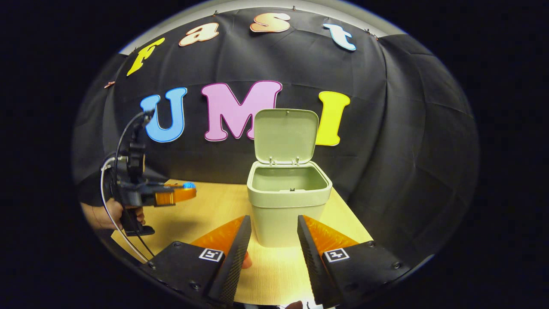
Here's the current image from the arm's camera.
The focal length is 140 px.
* **lens-to-spot at pixel (360, 71) distance:** 469mm
* **depth reading for the spot at pixel (357, 184):** 763mm
* **sensor-to-pale wood-grain desktop at (213, 205) distance:** 573mm
* **Euclidean the spot at pixel (190, 140)–the pale wood-grain desktop at (213, 205):** 380mm
* **camera proximity the spot at pixel (231, 147) vs the spot at pixel (210, 88):** The spot at pixel (210, 88)
